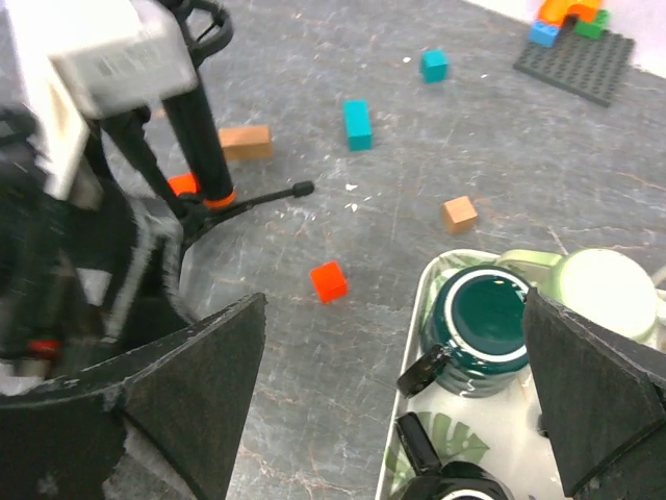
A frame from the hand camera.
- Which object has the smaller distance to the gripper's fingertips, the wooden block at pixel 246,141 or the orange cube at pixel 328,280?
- The orange cube.
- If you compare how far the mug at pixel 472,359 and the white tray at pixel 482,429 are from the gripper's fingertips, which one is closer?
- The mug.
